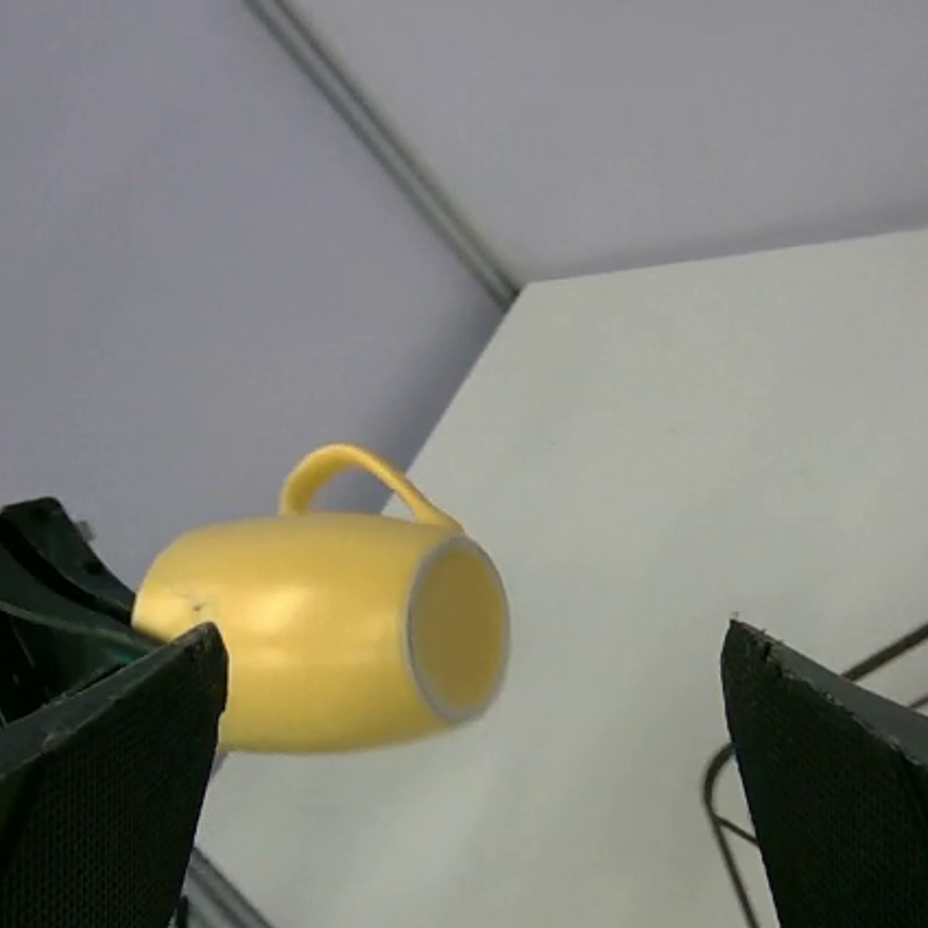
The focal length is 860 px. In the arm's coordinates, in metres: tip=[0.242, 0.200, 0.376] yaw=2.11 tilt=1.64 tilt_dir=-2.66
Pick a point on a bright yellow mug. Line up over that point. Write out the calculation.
Bright yellow mug: pixel (361, 623)
Where the gripper would land: below the picture
Gap right in the picture ≈ -0.058 m
Gap up in the picture ≈ 0.052 m
Picture right, in the arm's axes = (cos(yaw), sin(yaw)) = (cos(2.11), sin(2.11)) = (-0.513, 0.858)
Picture up, in the arm's axes = (-sin(yaw), cos(yaw)) = (-0.858, -0.513)
Move = gap right × picture right + gap up × picture up = -0.058 × (-0.513, 0.858) + 0.052 × (-0.858, -0.513) = (-0.015, -0.076) m
Goal = tip + move = (0.242, 0.200) + (-0.015, -0.076) = (0.227, 0.124) m
Length of the move = √((-0.015)² + (-0.076)²) = 0.077 m
Already lined up (within 0.02 m)? 0.077 ≥ 0.02, so no
